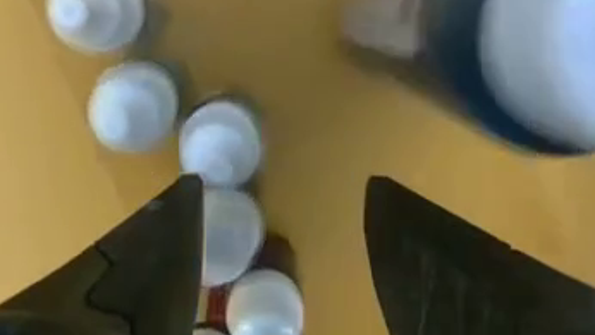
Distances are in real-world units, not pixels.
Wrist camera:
distance from pixel column 558, row 260 to pixel column 164, row 244 is roughly 135 millimeters
The range from the camera to pixel column 418, row 258 is 87 millimeters.
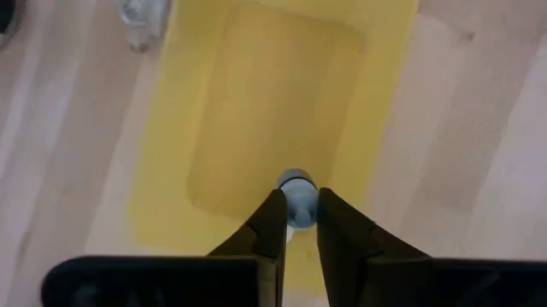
distance from the small blue-capped food coloring bottle seen at column 297, row 195 to the yellow tray seen at column 255, row 101 is roughly 121 millimeters
The range from the camera to the yellow tray seen at column 255, row 101 is 209 millimeters.
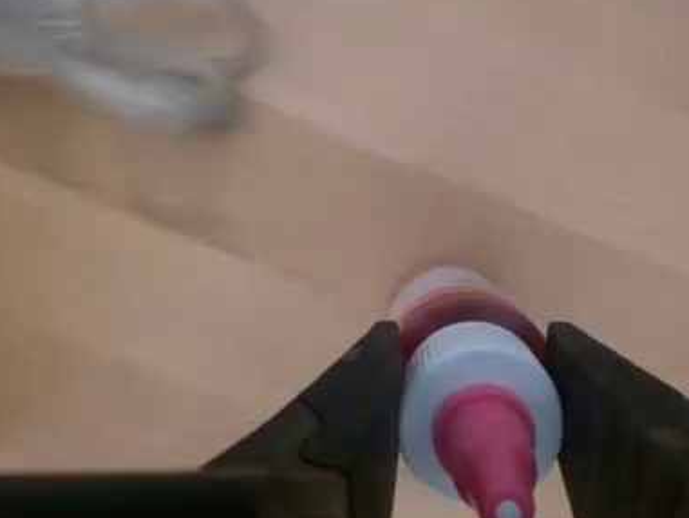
distance from the small food coloring bottle seen at column 474, row 406 to pixel column 337, row 428 is roughly 28 millimeters
The range from the camera to the small food coloring bottle seen at column 474, row 406 is 85 millimeters.
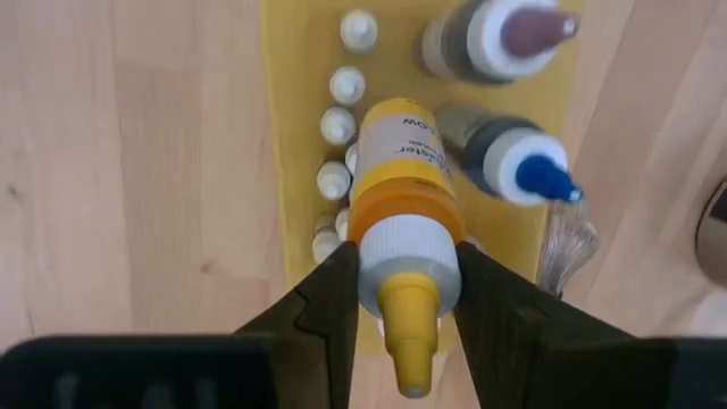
distance from pixel column 159, row 98 to the yellow-labelled bottle seen at column 399, row 170 is roughly 171 millimeters
The range from the camera to pixel column 602, row 330 is 61 millimeters.
